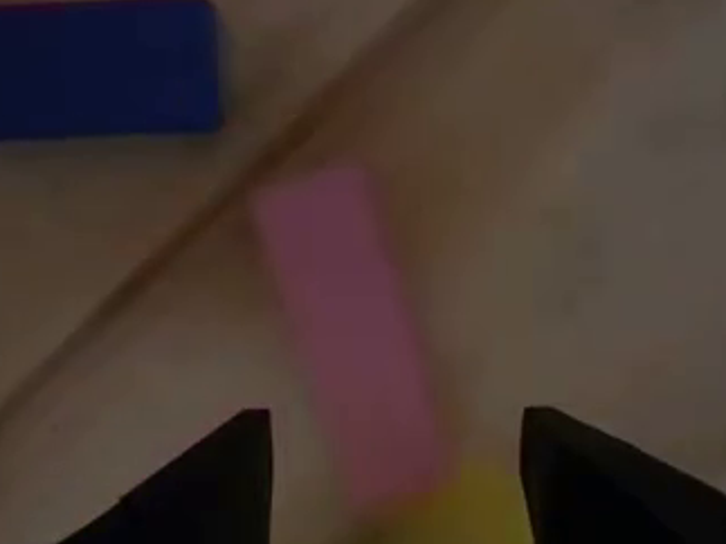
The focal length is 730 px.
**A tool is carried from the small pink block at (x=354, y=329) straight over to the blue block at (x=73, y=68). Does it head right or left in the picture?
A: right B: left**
B: left

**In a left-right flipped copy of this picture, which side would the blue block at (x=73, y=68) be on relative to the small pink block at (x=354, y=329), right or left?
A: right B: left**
A: right

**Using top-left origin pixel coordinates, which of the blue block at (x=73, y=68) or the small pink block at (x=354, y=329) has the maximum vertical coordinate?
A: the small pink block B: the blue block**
A: the small pink block

